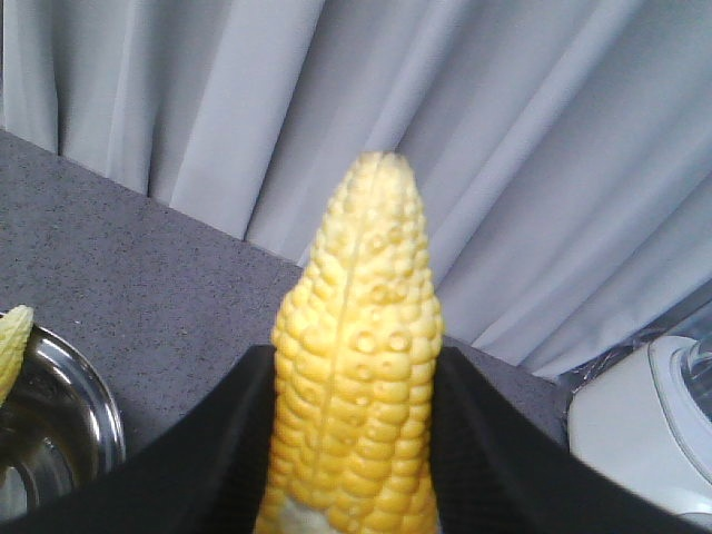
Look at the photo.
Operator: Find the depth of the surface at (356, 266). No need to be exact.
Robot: 11 cm.
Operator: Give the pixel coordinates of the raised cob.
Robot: (358, 335)
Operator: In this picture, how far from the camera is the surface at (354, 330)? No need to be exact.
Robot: 11 cm.
